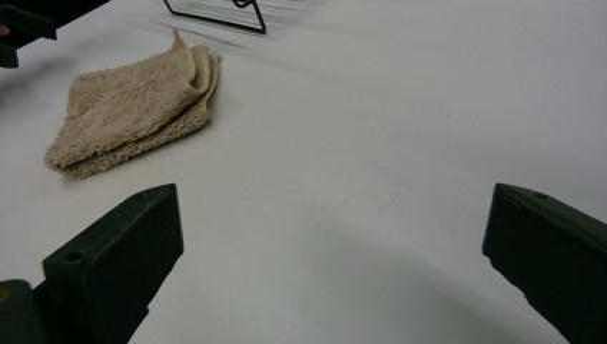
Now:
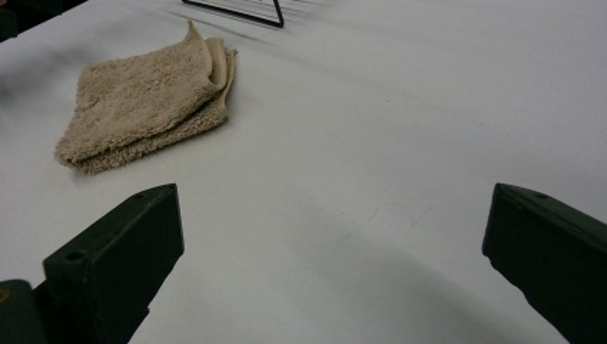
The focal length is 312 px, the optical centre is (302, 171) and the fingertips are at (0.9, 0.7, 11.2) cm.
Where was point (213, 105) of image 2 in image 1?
[195, 108]
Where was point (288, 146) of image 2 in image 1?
[267, 145]
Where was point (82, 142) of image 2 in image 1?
[70, 148]
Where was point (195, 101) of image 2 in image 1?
[177, 104]
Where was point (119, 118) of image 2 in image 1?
[106, 124]
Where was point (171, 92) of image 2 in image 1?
[156, 98]
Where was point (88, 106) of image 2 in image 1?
[77, 114]
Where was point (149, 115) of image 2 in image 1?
[134, 120]
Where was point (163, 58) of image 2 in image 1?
[150, 66]
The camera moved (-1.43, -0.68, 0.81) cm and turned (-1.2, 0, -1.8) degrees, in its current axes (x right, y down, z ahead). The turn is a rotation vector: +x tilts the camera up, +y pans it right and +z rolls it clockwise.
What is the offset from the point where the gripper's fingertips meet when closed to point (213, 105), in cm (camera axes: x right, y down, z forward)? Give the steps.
In image 1: (195, 108)
Lens distortion: small
Without the rotation = (195, 108) rotated by (1.2, 0, 1.8) degrees = (197, 98)
Parallax in x = 197 − 213 = -16 px
Pixels from centre = 197 − 302 = -105 px
Depth = (focal length × move right − pixels from centre × move ahead) / parallax = (312 × (-1.43) − (-105) × 0.81) / (-16) = (-446.16 − (-85.05)) / (-16) = -361.11 / (-16) = 22.6 cm
Right of the camera = (x − centre x) × depth / focal length = (213 − 302) × 22.6 / 312 = -6.4 cm
Down from the camera = (y − centre y) × depth / focal length = (105 − 171) × 22.6 / 312 = -4.8 cm
From the fingertips = (right, down, depth) − fingertips = (-6.4, -4.8, 22.6) − (0.9, 0.7, 11.2) = (-7.3, -5.5, 11.4) cm
Between the fingers? no
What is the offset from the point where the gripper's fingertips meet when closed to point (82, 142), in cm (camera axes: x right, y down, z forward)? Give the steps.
In image 1: (70, 148)
Lens distortion: small
Without the rotation = (70, 148) rotated by (1.2, 0, 1.8) degrees = (70, 134)
Parallax in x = 70 − 82 = -12 px
Pixels from centre = 70 − 302 = -232 px
Depth = (focal length × move right − pixels from centre × move ahead) / parallax = (312 × (-1.43) − (-232) × 0.81) / (-12) = (-446.16 − (-187.92)) / (-12) = -258.24 / (-12) = 21.5 cm
Right of the camera ≈ -15.4 cm
Down from the camera ≈ -2.0 cm
From the fingertips = (right, down, depth) − fingertips = (-15.4, -2.0, 21.5) − (0.9, 0.7, 11.2) = (-16.3, -2.7, 10.3) cm
Between the fingers? no
